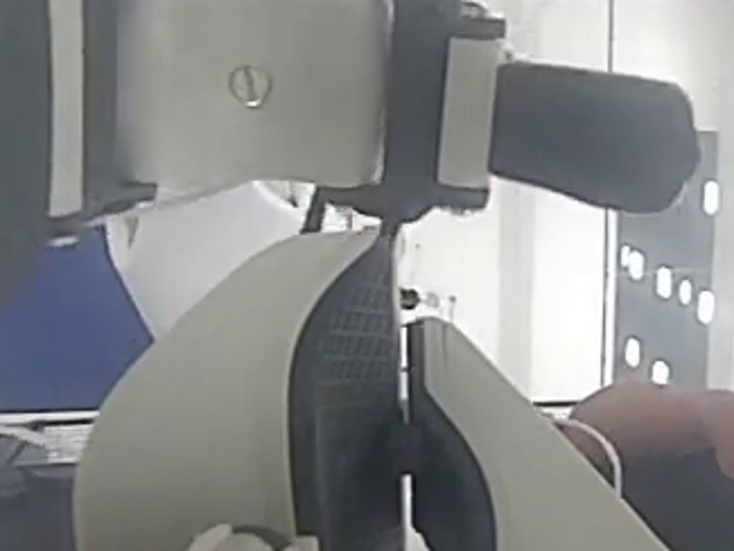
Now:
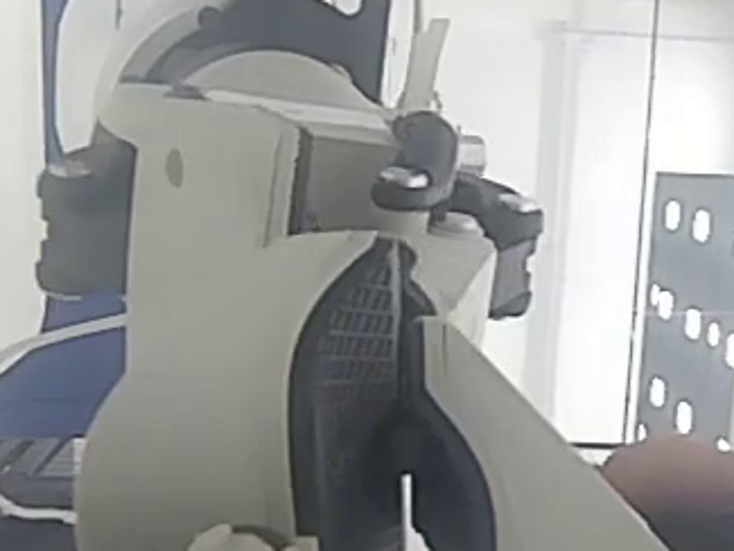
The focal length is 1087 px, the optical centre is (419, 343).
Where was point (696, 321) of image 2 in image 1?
[668, 280]
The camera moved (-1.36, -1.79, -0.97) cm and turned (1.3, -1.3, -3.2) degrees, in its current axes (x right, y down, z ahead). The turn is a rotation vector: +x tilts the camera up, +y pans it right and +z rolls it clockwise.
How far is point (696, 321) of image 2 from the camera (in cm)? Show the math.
Same point in image 1: (668, 280)
Lens distortion: small
With the camera's turn undone = (668, 280) rotated by (-1.3, 1.3, 3.2) degrees = (696, 319)
Disparity in y = 319 − 321 = -2 px, too small to triangulate
Depth by eye ≈ 754.8 cm
